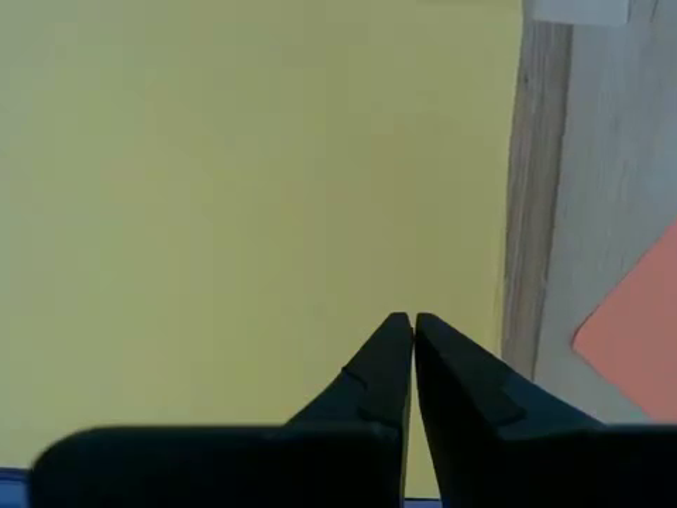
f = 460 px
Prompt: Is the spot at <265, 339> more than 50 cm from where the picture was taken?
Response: no

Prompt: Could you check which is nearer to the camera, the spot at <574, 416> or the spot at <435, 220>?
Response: The spot at <574, 416>, by the look of it.

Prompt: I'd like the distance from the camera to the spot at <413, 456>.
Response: 22.8 cm.

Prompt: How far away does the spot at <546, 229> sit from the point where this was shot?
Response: Roughly 22.1 cm from the viewpoint.

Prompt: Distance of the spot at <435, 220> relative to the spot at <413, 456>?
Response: I get 12.0 cm.

